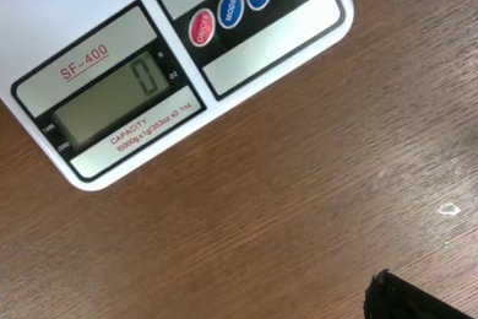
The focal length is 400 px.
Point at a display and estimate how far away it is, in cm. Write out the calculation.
Pixel: (135, 84)
Endpoints: (64, 130), (158, 68)
Span in pixels = √((158 − 64)² + (130 − 68)²) = 113 px
True span ≈ 5.1 cm
Depth = focal length × true span ÷ span in pixels = 400 × 5.1 ÷ 113 = 18.1 cm
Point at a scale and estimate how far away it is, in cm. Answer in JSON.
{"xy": [128, 27], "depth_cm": 16.8}
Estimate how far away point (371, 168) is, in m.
0.212
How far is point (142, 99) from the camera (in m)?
0.179
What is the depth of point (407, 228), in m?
0.221
